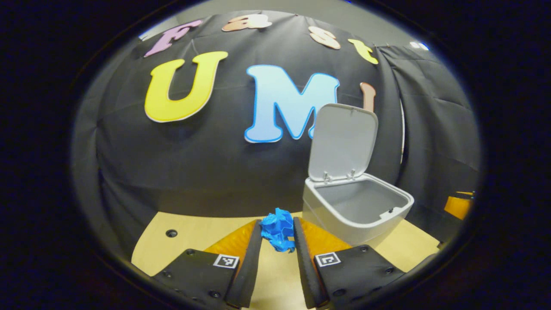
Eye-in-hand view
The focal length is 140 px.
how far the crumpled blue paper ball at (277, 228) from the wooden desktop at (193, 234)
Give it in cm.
47.6
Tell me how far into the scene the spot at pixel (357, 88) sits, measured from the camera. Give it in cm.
55.5
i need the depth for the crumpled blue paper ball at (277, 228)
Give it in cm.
11.6
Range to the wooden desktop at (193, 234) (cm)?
37.7
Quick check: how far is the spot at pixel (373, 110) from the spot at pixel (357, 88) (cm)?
17.8
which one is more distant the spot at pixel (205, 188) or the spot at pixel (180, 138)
spot at pixel (205, 188)
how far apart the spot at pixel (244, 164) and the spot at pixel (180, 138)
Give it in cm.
24.8
